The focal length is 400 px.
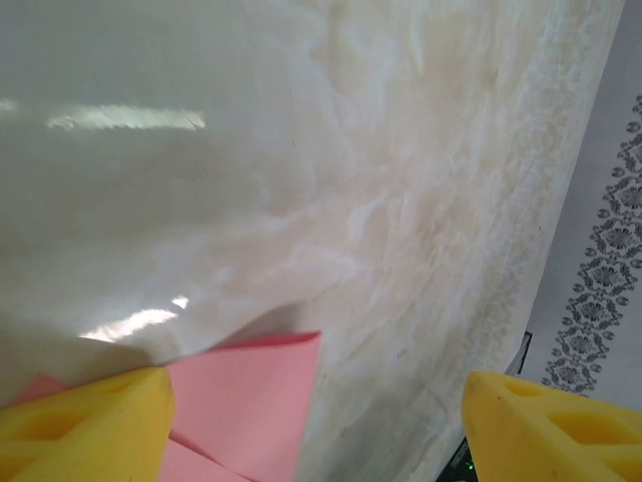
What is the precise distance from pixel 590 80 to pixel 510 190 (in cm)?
24.7

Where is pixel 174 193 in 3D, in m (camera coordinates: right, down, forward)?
(-0.030, -0.011, 0.084)

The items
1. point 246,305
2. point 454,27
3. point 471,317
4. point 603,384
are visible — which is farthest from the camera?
point 603,384

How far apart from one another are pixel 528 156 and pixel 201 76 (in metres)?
0.300

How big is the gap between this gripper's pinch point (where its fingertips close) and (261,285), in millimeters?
34

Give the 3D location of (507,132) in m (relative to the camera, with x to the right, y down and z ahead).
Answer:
(0.123, -0.072, 0.250)

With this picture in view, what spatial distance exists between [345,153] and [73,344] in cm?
9.0

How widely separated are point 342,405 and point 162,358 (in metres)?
0.107

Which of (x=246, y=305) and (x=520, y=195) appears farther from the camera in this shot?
(x=520, y=195)

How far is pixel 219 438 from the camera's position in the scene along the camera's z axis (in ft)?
0.382

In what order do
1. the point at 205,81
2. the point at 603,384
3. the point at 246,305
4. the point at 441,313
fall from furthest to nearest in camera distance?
1. the point at 603,384
2. the point at 441,313
3. the point at 246,305
4. the point at 205,81

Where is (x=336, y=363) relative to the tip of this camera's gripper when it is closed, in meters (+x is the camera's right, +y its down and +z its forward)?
(0.008, 0.014, 0.069)

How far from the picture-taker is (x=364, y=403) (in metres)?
0.197

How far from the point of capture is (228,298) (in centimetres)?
10.5

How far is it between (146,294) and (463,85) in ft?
0.539

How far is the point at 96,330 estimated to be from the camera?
8.0 centimetres

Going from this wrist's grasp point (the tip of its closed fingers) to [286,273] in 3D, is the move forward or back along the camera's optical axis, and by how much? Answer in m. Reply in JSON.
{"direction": "forward", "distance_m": 0.027}

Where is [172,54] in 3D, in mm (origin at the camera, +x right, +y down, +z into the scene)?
(-27, -36, 75)

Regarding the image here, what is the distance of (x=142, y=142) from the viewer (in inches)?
3.00

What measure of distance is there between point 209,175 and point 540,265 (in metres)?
0.543

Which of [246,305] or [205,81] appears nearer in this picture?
[205,81]

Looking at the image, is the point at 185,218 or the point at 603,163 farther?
the point at 603,163

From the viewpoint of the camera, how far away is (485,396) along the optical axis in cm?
8.2

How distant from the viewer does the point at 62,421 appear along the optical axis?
71 mm

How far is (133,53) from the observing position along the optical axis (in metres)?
0.070

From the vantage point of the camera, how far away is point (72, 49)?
0.063 metres

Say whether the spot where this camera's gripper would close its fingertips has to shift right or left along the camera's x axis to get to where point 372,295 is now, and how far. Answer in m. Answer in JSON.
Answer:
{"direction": "right", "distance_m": 0.024}
